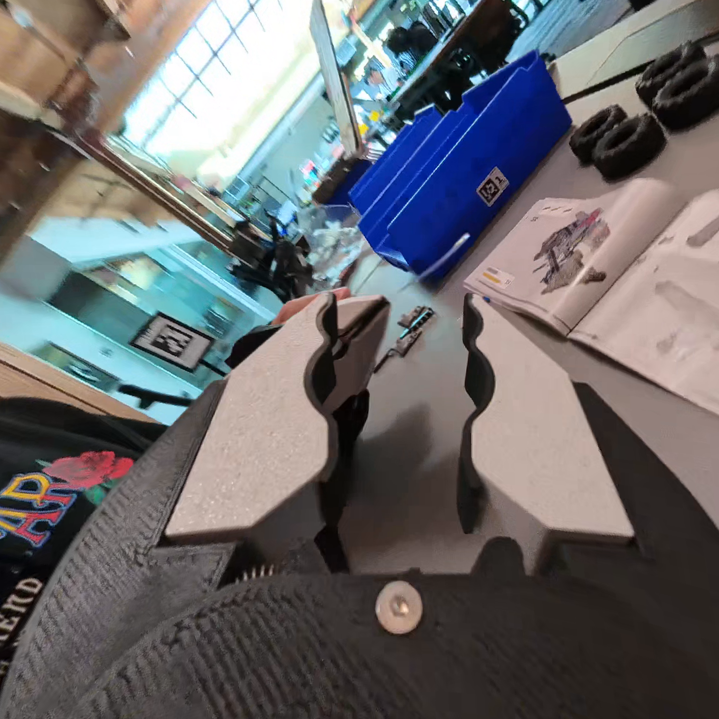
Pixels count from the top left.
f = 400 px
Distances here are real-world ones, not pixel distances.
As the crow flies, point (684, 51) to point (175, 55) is 6.23 m.
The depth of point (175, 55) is 4.85 m.
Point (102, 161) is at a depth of 4.58 m.
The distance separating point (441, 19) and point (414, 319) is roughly 4.73 m.
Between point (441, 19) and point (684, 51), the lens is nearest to point (684, 51).
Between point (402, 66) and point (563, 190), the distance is 4.90 m.
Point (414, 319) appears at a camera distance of 0.50 m.
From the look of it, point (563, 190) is 0.39 m from the camera.
